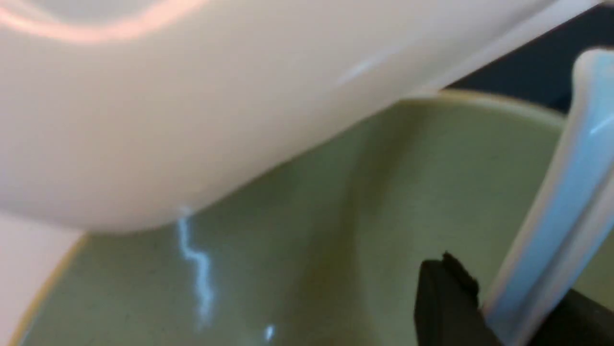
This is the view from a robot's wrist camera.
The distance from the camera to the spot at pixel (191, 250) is 179 mm.
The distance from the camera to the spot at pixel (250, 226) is 181 mm.
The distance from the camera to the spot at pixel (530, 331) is 91 mm.
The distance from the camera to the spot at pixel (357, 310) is 181 mm.
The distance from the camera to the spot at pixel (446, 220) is 152 mm.
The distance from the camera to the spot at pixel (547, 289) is 93 mm.
